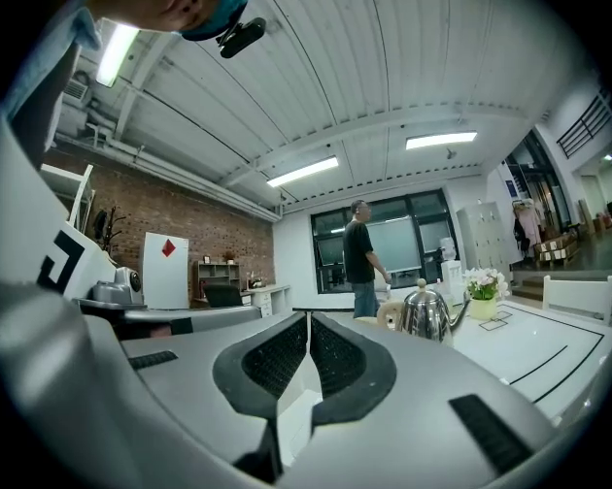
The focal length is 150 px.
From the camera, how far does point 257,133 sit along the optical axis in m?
1.683

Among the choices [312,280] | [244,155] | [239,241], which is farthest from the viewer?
[312,280]

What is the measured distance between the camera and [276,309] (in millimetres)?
3264

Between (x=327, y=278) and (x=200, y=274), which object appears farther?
(x=327, y=278)

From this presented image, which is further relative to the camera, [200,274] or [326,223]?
[326,223]

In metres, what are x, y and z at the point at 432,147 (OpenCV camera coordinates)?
(2.348, -1.777, 1.883)

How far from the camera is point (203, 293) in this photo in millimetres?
2033

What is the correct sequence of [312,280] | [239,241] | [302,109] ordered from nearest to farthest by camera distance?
[302,109]
[239,241]
[312,280]

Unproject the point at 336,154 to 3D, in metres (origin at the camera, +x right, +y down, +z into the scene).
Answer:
(0.523, -1.541, 2.248)

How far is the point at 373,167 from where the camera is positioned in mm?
2610

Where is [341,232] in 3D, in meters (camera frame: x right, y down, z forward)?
(0.938, -0.321, 3.808)

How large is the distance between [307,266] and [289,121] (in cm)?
309.7

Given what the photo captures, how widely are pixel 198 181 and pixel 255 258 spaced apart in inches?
80.83

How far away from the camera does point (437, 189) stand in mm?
2840

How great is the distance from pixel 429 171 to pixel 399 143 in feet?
4.923

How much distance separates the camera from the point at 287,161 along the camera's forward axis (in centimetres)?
232.2

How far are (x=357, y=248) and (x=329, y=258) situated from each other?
8.140 ft

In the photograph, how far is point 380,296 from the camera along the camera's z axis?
2.240 meters

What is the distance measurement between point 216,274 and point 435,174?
511.7cm

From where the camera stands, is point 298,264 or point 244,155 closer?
point 244,155

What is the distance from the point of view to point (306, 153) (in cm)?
217.6

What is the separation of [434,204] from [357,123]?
2.949 meters

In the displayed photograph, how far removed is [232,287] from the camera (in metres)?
1.407
